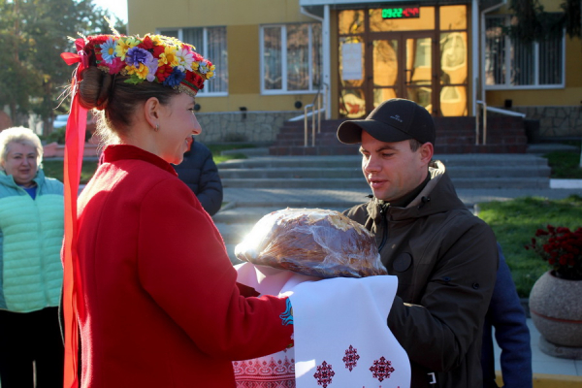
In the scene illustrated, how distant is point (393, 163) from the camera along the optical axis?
254 centimetres

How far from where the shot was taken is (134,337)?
179 centimetres

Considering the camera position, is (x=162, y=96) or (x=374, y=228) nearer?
(x=162, y=96)

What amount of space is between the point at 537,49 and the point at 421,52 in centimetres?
392

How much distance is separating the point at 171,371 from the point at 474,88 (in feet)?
53.5

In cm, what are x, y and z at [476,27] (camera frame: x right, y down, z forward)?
(520, -465, 1725)

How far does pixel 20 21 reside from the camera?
25.9 m

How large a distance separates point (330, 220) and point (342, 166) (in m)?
12.2

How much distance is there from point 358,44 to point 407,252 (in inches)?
674

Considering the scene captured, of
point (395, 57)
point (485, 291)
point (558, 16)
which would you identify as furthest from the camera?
point (395, 57)

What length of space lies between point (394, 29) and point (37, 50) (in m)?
15.9

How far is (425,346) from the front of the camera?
6.90ft

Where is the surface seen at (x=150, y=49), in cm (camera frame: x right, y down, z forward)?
(-44, -46, 195)

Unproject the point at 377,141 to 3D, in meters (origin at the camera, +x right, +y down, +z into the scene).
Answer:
(0.36, -0.22, 2.58)

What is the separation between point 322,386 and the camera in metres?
1.96

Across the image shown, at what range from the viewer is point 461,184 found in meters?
12.4

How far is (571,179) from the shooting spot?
40.1 ft

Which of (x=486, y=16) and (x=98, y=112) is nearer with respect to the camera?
(x=98, y=112)

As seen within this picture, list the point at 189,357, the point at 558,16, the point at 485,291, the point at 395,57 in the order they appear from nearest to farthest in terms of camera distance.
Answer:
the point at 189,357 → the point at 485,291 → the point at 558,16 → the point at 395,57

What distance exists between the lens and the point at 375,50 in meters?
18.9

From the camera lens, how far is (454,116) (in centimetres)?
1736

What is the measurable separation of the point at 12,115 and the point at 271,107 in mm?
12194

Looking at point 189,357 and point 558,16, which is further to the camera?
point 558,16
